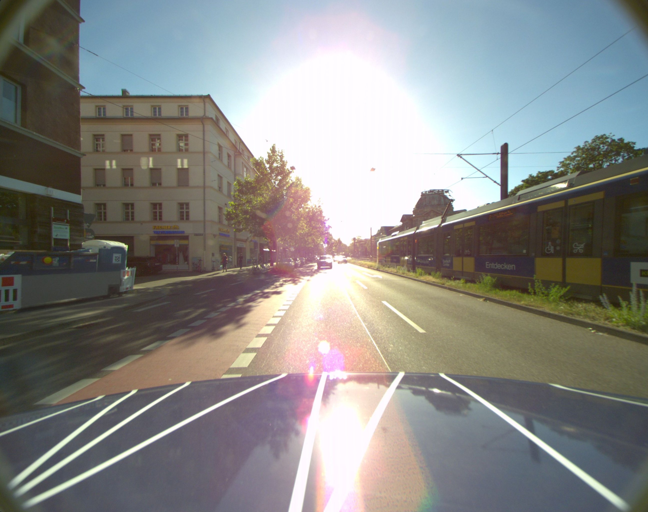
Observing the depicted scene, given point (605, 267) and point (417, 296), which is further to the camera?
point (417, 296)

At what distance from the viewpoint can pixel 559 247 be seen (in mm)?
5846

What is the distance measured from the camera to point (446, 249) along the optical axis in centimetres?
1134

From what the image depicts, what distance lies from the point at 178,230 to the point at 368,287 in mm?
20439

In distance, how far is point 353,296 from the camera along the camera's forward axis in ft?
29.6

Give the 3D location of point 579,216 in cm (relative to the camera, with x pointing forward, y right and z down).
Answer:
(543, 607, -99)

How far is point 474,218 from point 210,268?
22.1 meters

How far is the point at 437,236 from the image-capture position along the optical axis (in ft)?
39.8

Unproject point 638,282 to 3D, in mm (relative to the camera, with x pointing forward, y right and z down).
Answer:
(4384, 6028, 468)

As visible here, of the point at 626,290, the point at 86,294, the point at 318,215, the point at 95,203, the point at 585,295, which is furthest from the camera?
the point at 318,215

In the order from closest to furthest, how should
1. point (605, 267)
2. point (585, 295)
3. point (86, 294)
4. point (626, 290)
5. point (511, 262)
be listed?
1. point (626, 290)
2. point (605, 267)
3. point (585, 295)
4. point (511, 262)
5. point (86, 294)

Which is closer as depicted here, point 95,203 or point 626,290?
point 626,290

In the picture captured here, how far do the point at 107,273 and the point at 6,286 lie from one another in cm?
429

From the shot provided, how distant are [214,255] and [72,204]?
516 inches

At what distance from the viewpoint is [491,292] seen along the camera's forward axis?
25.9 feet

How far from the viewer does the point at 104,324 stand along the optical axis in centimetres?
631

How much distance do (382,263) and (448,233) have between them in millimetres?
13042

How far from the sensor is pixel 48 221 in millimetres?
9262

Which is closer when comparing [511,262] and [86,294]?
[511,262]

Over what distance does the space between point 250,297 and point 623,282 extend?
34.4 ft

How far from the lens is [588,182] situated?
545 centimetres

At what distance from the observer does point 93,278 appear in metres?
8.14

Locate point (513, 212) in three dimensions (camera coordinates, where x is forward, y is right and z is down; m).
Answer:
(7.33, 6.06, -1.47)
